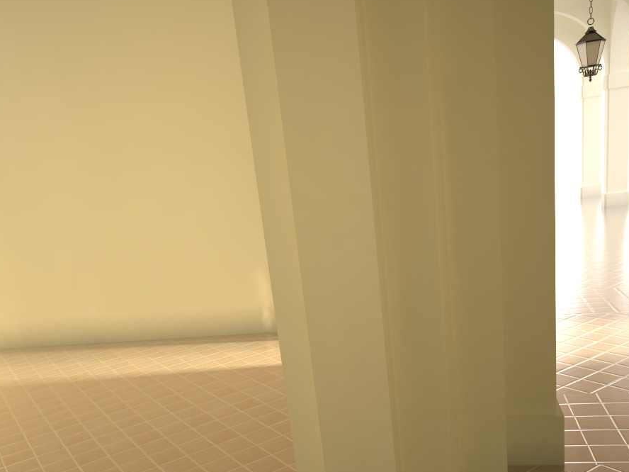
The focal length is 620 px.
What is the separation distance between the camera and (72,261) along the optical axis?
10.5 m

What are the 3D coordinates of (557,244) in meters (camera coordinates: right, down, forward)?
(5.72, 0.22, 14.99)

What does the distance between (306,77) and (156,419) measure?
5.12 metres

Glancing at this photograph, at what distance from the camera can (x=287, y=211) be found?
316cm

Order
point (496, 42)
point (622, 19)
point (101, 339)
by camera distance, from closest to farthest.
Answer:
point (496, 42), point (101, 339), point (622, 19)

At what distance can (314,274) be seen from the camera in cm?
281

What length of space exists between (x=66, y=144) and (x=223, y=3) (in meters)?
3.28

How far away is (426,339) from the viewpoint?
10.2ft

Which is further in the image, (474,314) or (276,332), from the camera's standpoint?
(276,332)

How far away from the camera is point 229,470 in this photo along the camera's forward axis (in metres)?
5.25

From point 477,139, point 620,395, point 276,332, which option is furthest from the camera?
point 276,332

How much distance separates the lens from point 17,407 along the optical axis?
25.0 feet

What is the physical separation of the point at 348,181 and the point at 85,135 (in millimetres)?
8387

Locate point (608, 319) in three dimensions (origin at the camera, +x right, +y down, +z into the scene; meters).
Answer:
(4.03, 1.14, 8.53)

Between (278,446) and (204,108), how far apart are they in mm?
5708

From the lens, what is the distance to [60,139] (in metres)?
10.2

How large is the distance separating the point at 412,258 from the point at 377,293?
388mm

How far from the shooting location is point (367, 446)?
2869 millimetres

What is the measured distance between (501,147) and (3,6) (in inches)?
340

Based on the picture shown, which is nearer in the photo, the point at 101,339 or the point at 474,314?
the point at 474,314

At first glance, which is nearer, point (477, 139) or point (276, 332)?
point (477, 139)

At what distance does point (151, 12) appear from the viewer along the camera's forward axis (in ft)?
31.6

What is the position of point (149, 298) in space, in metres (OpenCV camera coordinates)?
(-2.76, 1.04, 10.29)
